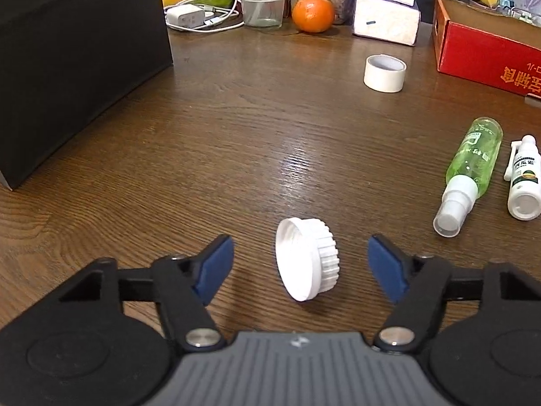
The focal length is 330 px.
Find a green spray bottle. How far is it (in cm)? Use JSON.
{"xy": [469, 172], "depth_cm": 20.2}
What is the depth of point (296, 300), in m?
0.159
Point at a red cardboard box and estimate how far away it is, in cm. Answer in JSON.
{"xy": [494, 50], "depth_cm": 34.6}
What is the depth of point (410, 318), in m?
0.066
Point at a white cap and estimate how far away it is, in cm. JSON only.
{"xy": [306, 252], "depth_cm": 14.3}
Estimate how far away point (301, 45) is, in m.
0.437
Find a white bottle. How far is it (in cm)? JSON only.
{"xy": [526, 168], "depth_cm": 20.8}
